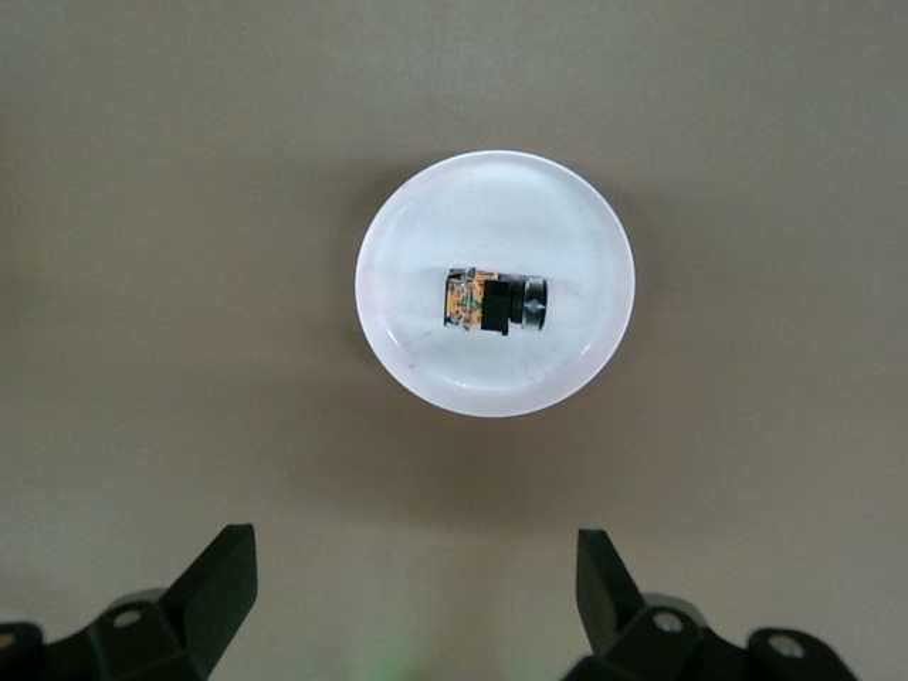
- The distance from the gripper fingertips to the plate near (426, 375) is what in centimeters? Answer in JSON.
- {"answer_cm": 24.0}
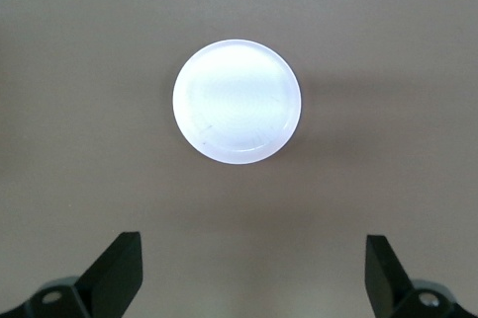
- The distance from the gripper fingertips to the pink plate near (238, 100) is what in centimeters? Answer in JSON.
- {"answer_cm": 41.2}
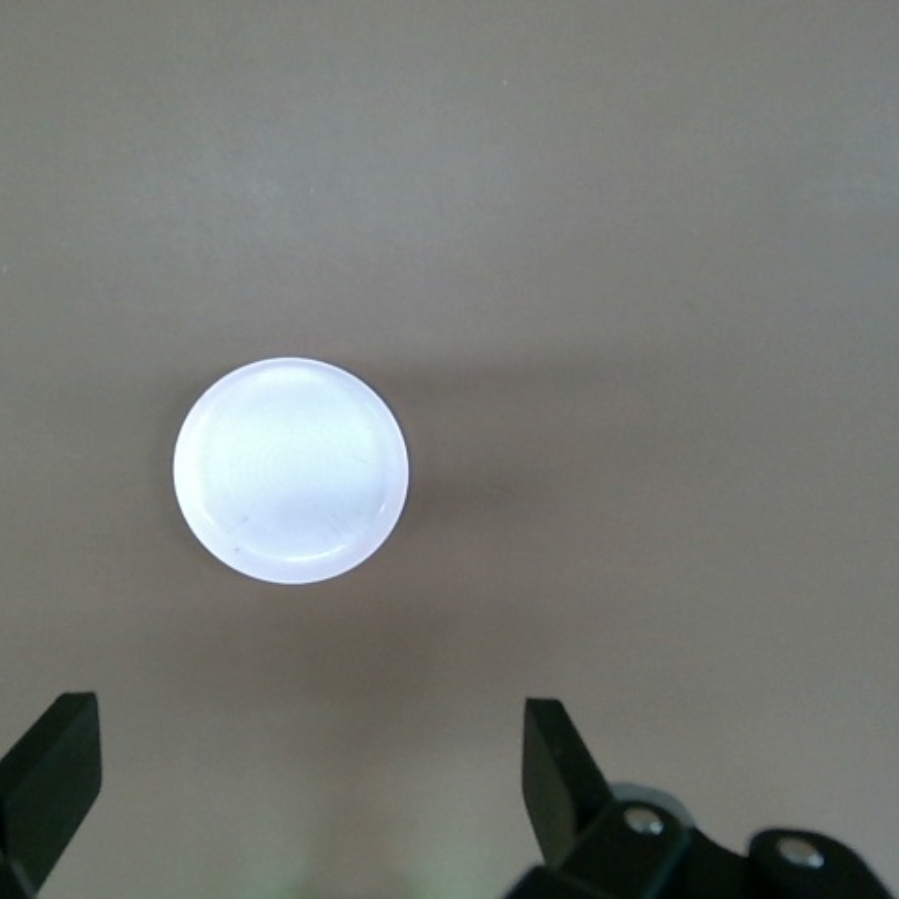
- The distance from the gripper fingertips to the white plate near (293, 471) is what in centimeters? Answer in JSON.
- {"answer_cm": 42.6}
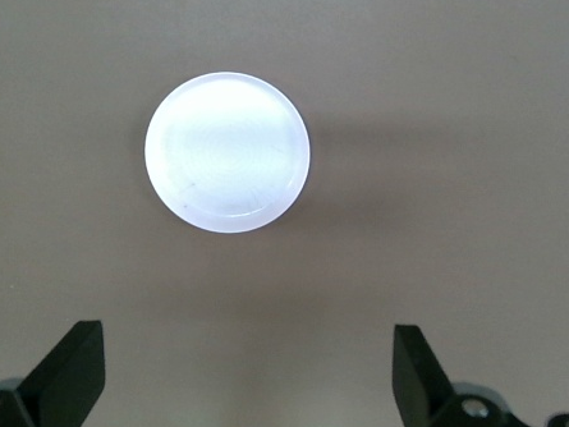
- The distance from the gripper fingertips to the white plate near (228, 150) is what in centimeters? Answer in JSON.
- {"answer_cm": 41.4}
